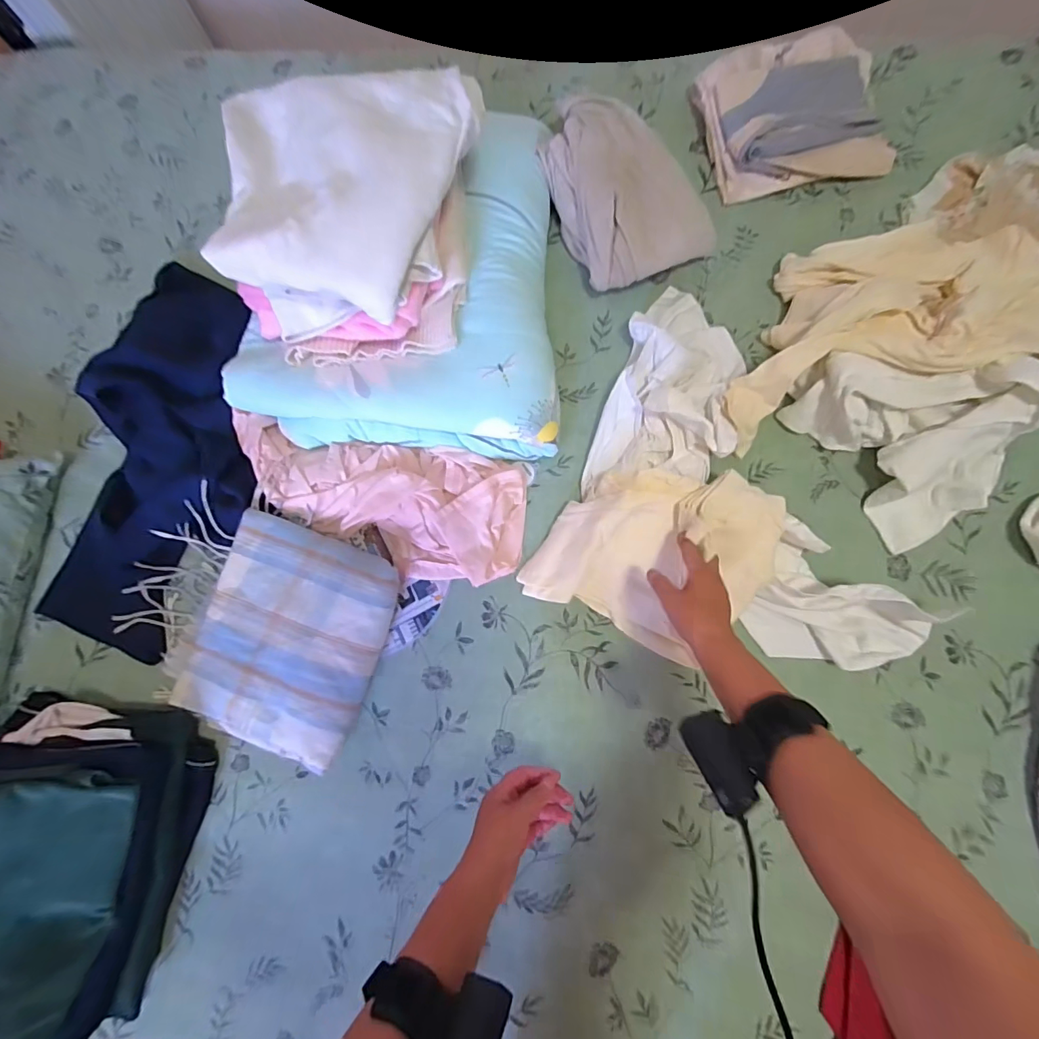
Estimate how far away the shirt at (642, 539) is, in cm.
59.4
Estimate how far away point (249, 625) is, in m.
0.61
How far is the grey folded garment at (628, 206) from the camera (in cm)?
69.4
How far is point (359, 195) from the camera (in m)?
0.52
